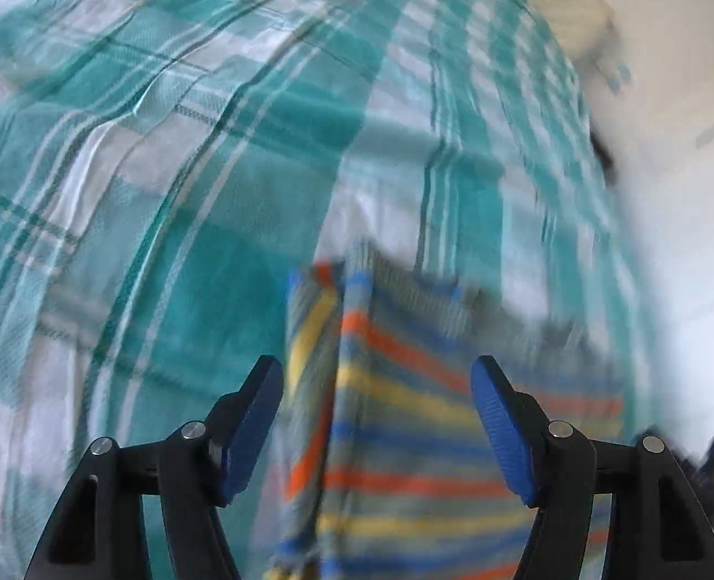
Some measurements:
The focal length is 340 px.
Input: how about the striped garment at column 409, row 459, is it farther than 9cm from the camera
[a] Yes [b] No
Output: [a]
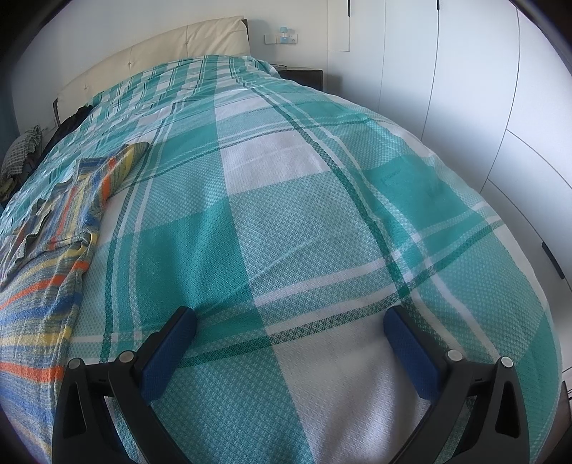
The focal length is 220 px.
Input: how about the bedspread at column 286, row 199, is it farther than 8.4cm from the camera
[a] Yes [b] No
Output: [a]
